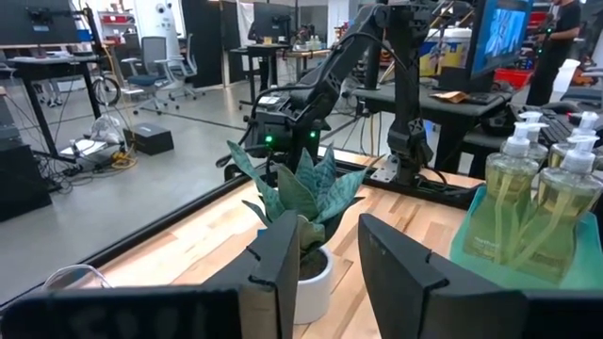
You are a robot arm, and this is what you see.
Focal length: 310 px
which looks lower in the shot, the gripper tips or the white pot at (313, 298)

the white pot at (313, 298)

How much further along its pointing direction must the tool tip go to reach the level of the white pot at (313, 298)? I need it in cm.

21.7 cm

